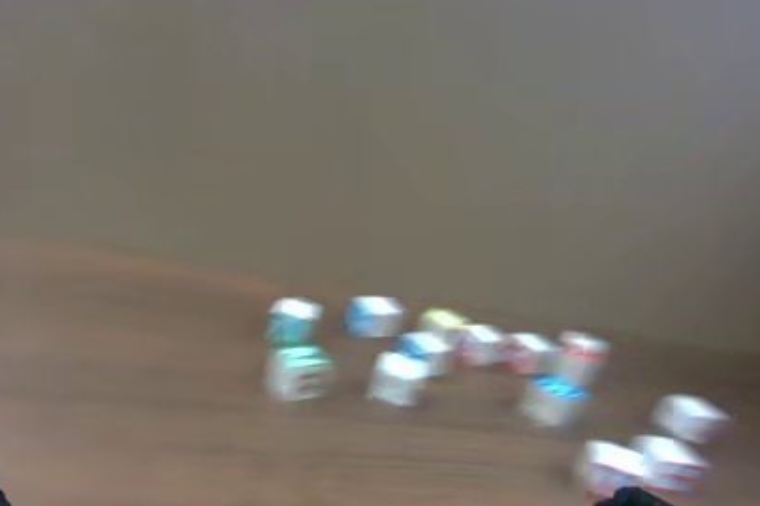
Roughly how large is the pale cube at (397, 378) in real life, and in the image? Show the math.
Real size ≈ 4.0 cm
Endpoints: (373, 372), (422, 386)
Apparent size = √((422 − 373)² + (386 − 372)²) = 51 px
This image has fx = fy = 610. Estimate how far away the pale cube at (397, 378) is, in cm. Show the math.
Depth = focal length × real size ÷ apparent size = 610 × 4.0 ÷ 51 = 47.8 cm
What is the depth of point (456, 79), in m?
0.573
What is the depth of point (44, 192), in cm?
56.4
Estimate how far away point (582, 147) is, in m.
0.625
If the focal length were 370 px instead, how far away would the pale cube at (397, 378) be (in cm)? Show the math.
Depth = focal length × real size ÷ apparent size = 370 × 4.0 ÷ 51 = 29.0 cm
